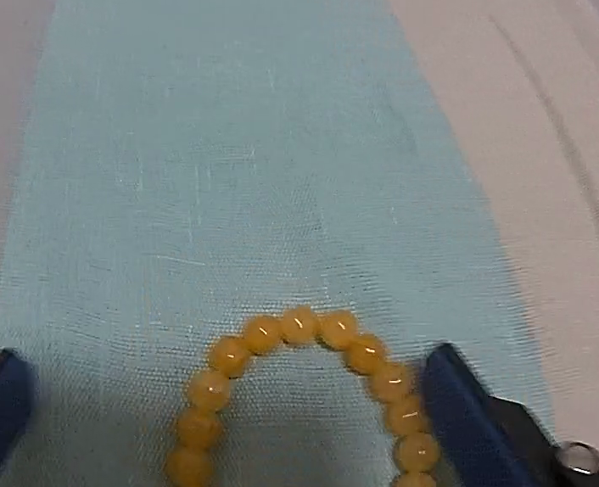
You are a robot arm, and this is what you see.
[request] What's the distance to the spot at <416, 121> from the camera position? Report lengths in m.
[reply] The scene depth at the spot at <416, 121> is 0.18 metres.
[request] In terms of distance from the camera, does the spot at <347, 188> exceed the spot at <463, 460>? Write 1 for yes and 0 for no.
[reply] 1
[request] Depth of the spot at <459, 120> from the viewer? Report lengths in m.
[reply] In this image, the depth of the spot at <459, 120> is roughly 0.18 metres.
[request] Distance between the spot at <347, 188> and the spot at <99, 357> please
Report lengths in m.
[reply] The spot at <99, 357> lies at a distance from the spot at <347, 188> of about 0.09 metres.
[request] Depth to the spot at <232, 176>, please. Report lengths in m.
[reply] The distance from the camera to the spot at <232, 176> is 0.15 metres.
